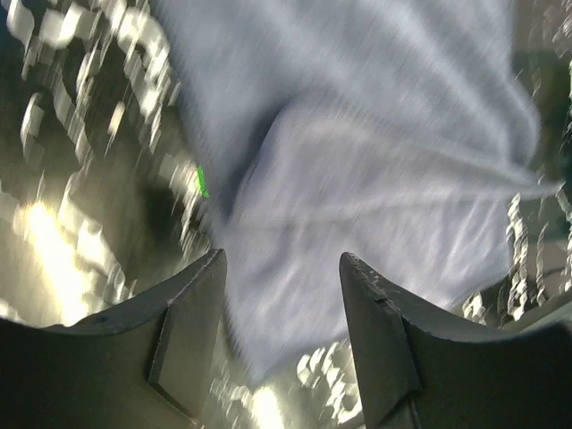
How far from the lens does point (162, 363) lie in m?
0.08

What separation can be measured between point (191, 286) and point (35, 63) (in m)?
0.15

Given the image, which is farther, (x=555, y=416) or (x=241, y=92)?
(x=241, y=92)

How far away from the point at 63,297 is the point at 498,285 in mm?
361

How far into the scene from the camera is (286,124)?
208 millimetres

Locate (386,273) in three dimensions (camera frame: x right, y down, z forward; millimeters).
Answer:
(79, 45, 277)

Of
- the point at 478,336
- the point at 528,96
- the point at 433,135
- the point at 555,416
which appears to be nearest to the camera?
the point at 555,416

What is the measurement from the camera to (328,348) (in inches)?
10.40

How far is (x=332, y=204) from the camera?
0.25 meters

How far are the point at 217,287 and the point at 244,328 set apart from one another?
10.8cm

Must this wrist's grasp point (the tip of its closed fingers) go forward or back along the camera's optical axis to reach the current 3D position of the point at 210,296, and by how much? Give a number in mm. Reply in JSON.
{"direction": "back", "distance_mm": 27}

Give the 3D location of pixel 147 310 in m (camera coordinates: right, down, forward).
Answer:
(-0.034, 0.022, 0.083)

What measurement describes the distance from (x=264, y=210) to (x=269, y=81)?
0.265ft

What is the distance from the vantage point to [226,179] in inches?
8.43

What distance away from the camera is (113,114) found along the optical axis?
0.19 m

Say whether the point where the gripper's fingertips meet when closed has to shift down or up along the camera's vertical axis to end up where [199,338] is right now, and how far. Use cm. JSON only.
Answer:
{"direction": "down", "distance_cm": 1.9}

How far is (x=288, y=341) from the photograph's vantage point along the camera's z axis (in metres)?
0.25

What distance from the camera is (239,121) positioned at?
21.2cm

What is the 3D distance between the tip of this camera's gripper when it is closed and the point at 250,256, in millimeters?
82

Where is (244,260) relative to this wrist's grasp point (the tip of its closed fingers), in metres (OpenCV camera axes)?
(-0.026, 0.008, 0.078)

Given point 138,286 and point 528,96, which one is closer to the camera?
point 138,286

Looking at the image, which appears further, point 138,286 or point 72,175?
point 138,286

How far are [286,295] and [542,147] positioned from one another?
0.959 feet

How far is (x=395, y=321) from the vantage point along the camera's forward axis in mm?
79

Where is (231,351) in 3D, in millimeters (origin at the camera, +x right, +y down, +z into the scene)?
(-37, 90, 232)

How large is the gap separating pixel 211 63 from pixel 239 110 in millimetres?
30

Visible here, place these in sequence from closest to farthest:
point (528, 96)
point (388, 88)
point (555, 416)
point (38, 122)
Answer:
1. point (555, 416)
2. point (38, 122)
3. point (388, 88)
4. point (528, 96)
